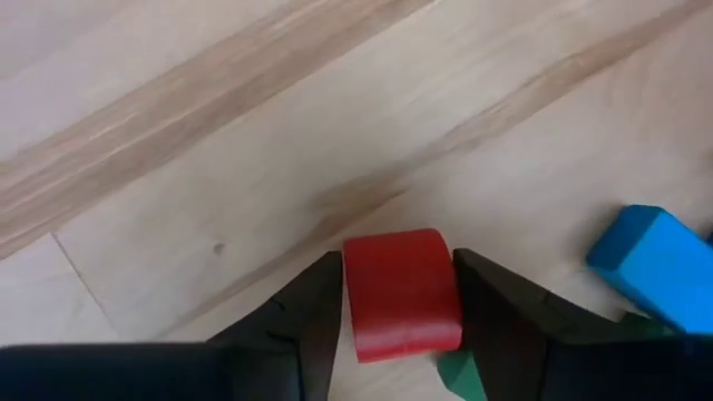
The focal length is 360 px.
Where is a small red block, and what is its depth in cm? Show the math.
Pixel: (401, 293)
Endpoints: (394, 233), (412, 354)
Size in the image = sqrt((412 - 394)**2 + (354 - 233)**2) = 122 px
True size ~ 3.2 cm
Distance = focal length * true size / size in the image = 360 * 3.2 / 122 = 9.4 cm
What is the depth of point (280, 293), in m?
0.075
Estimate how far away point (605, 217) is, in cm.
11.7
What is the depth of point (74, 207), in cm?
11.1
